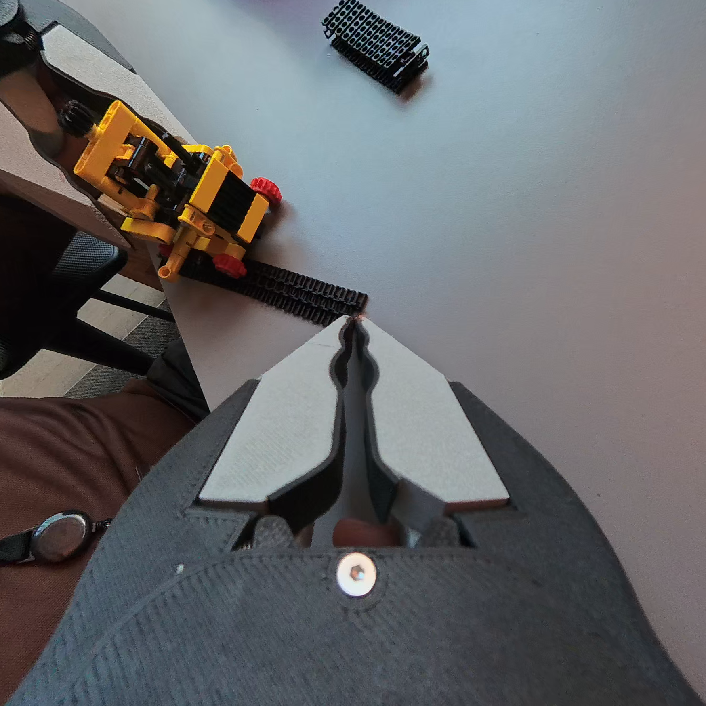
Operator: What's the distance to the black track strip @ (286, 288) from the camera position?
(A) 417 millimeters
(B) 272 millimeters
(C) 177 millimeters
Robot: C
Operator: For this photo, is the point at (464, 325) or the point at (420, 470) closer to the camera?
(A) the point at (464, 325)
(B) the point at (420, 470)
Robot: B
Operator: Now determine: the point at (693, 381) or the point at (6, 493), which is farther from the camera?
(A) the point at (6, 493)
(B) the point at (693, 381)
Robot: A
Operator: Tell me the distance from the viewpoint to the point at (176, 93).
(A) 2467 millimeters
(B) 260 millimeters
(C) 1165 millimeters
(D) 550 millimeters
Robot: B
Operator: Guess how far the point at (529, 47) is from the lens.
(A) 260 millimeters
(B) 152 millimeters
Robot: B
Operator: What's the range from the camera to the point at (462, 85)?
(A) 162 millimeters
(B) 344 millimeters
Robot: A
Operator: I'd like to know the distance between the point at (420, 470) and the black track strip @ (286, 288).
(A) 133 millimeters
(B) 74 millimeters
Robot: A
